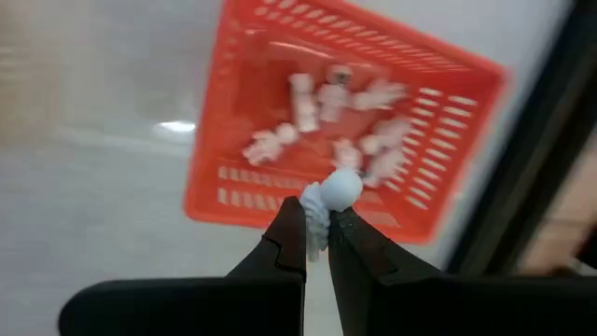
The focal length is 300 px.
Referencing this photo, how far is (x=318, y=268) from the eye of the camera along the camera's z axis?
0.848 ft

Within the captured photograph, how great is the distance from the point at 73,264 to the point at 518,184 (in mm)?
358

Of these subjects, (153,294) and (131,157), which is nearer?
(153,294)

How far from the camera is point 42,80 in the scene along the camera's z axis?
15.8 cm

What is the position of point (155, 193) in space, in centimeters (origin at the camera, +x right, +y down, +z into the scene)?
(-9.1, 1.7, 19.6)

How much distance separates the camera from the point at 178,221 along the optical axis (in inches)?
8.16

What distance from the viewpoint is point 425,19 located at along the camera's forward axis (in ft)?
0.65

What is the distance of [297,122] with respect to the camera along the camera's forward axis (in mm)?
190

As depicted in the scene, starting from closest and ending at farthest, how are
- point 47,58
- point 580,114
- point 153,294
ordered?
1. point 153,294
2. point 47,58
3. point 580,114

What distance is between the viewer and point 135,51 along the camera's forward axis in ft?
0.54

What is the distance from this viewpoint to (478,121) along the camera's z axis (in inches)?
6.85

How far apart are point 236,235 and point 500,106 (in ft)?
0.76

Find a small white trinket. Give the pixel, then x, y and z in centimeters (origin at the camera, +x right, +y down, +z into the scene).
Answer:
(328, 198), at (1.1, 1.0, 9.9)

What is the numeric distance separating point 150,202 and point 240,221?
79 mm

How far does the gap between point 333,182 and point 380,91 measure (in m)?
0.12

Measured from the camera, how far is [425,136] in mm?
203

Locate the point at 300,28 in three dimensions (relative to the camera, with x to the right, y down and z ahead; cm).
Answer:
(0.3, -7.8, 16.9)

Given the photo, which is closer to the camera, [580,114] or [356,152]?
[356,152]
